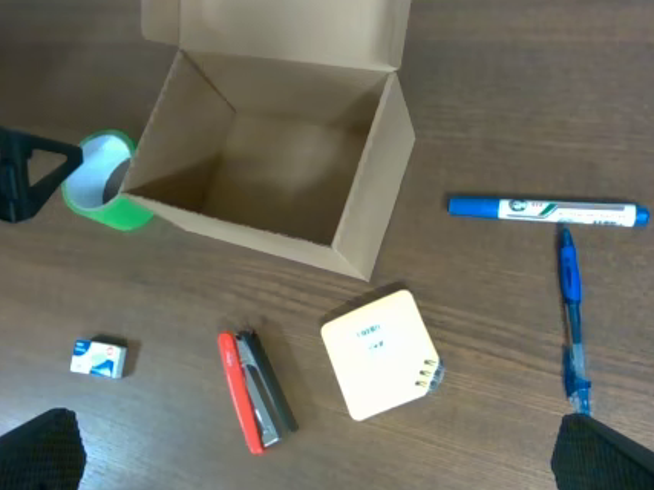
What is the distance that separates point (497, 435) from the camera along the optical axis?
0.358 meters

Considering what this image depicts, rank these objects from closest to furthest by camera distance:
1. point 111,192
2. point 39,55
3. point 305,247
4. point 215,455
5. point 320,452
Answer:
point 305,247
point 320,452
point 215,455
point 111,192
point 39,55

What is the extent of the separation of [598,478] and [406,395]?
298 millimetres

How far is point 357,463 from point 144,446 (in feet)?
0.651

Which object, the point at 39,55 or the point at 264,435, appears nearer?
the point at 264,435

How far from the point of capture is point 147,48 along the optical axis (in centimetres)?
57.2

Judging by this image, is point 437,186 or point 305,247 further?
point 437,186

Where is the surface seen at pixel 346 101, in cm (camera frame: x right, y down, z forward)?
(1.6, -11.7, 40.9)

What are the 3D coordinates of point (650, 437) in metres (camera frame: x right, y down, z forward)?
(0.216, 0.128, 0.329)

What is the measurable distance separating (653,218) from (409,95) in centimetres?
21.9

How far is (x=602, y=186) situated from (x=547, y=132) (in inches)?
2.40

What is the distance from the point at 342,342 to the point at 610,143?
10.24 inches

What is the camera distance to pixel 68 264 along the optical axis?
0.525m

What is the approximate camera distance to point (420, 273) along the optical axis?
1.331 ft

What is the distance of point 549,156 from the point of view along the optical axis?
1.308 ft

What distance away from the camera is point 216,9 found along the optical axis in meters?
0.391

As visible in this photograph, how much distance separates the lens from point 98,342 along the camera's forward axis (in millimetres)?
486

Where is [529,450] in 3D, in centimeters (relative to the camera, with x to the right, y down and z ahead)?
(14.3, 14.6, 34.9)

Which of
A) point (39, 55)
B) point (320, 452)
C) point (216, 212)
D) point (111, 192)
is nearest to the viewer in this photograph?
point (320, 452)

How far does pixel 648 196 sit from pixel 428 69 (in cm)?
20.9

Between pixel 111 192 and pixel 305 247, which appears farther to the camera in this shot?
pixel 111 192

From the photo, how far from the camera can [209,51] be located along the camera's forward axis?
1.318 ft

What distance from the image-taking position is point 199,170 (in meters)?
0.472
